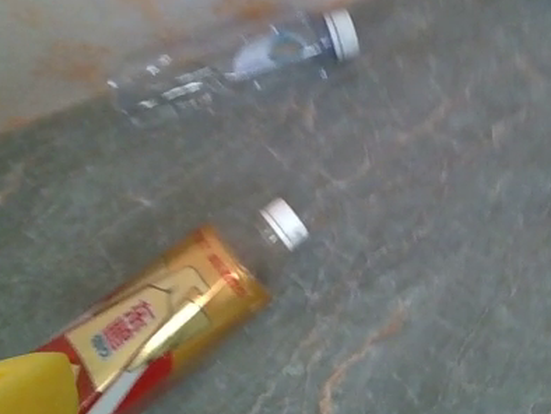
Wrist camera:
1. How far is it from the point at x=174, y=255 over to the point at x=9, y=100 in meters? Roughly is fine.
That's roughly 0.21m.
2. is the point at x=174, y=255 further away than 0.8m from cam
no
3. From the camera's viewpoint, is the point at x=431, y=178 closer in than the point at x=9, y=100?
yes
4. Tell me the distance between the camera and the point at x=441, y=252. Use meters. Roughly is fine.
Its depth is about 0.36m.
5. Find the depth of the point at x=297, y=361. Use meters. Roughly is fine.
Somewhere near 0.36m.
